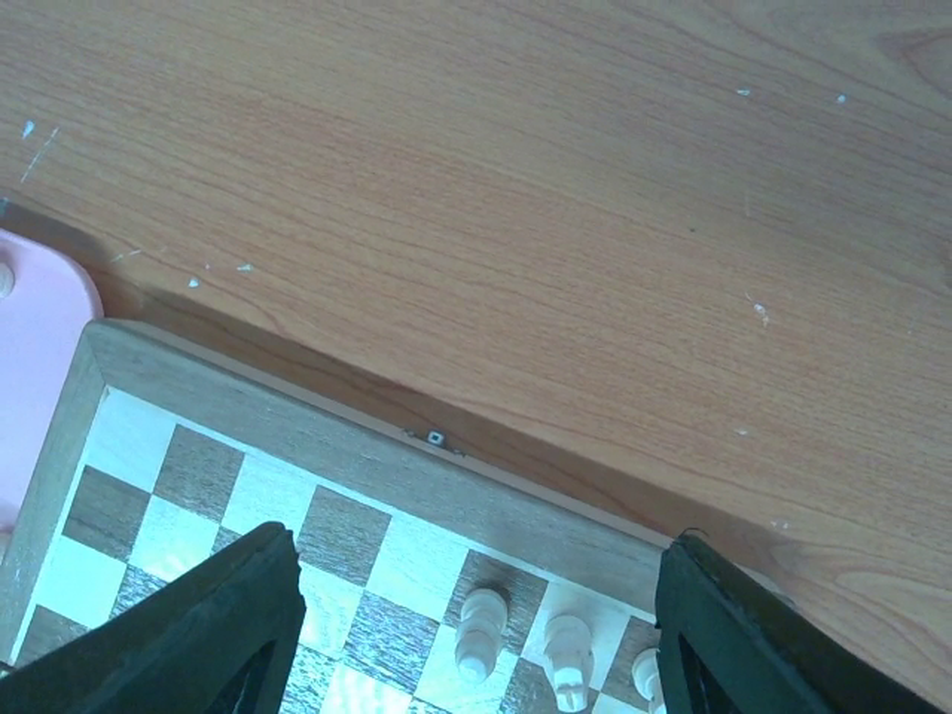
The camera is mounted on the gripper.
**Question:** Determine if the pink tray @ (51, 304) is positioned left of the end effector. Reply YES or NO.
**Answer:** YES.

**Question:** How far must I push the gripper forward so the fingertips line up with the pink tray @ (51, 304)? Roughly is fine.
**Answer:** Estimated 165 mm.

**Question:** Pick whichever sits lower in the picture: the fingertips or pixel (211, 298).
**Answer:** The fingertips are lower in the picture.

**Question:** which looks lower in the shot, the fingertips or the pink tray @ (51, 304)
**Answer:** In the shot, the fingertips appear lower than the pink tray @ (51, 304).

